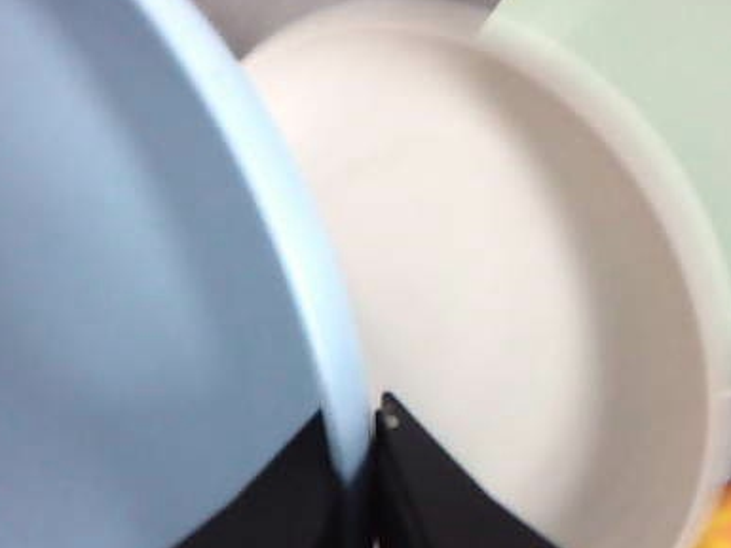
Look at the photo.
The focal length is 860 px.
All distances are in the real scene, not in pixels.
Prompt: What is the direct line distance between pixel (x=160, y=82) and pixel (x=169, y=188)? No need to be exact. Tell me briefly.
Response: 2cm or so.

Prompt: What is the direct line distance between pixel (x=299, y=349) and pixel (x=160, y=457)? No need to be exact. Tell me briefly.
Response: 5cm or so.

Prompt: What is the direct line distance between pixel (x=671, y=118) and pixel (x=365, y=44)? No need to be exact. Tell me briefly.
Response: 17cm or so.

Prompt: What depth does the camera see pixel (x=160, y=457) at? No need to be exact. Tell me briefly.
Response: Estimated at 17cm.

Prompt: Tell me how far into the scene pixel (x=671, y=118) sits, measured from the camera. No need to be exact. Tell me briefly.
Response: About 36cm from the camera.

